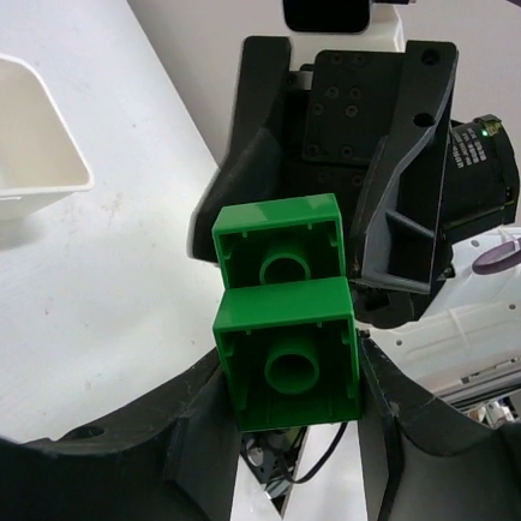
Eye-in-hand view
Q1. What's the grasp width for the green brick @ [274, 240]? Round it. Tell me briefly.
A1. Just about 2 cm.

Q2. Could you tell me whether the dark green lego @ [280, 294] would fit into a gap 5 cm wide? Reply YES or NO.
A2. YES.

Q3. The green brick @ [274, 240], length end to end? Round it. Tell me briefly.
A3. 3 cm end to end.

Q4. Need the farther of the dark green lego @ [280, 294] and the white tray @ [10, 156] from the camera. Answer in a sentence.
A4. The more distant is the white tray.

Q5. From end to end, how long is the dark green lego @ [280, 294]? Round it. Tell me briefly.
A5. About 6 cm.

